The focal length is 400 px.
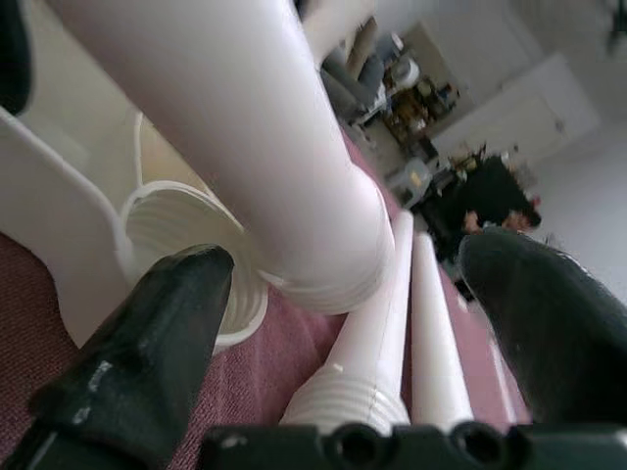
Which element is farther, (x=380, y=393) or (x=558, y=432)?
(x=380, y=393)

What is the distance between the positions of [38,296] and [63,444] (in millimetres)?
73

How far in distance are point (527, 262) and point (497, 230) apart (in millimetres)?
22

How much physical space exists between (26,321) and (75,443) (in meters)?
0.068

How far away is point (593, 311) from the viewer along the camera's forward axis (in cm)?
6.6

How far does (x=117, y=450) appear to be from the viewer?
66 millimetres

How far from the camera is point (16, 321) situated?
4.35 inches

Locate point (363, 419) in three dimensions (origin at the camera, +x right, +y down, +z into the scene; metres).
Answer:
(0.019, 0.074, 0.155)

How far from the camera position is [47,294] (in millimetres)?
115

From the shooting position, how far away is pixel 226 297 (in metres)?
0.101

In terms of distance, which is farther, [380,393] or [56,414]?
[380,393]

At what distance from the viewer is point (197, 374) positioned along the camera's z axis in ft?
0.268

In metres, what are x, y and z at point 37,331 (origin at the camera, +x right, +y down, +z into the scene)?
(-0.079, 0.029, 0.113)

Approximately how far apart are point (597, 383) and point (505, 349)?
0.023 m

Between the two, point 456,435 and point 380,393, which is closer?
point 456,435

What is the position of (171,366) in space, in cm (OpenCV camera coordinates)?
(-2.6, 2.4, 7.1)

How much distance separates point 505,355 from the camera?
9.1 cm

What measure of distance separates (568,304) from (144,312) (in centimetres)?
7.4

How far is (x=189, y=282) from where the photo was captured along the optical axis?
7.8 centimetres

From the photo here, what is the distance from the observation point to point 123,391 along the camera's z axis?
6.7cm
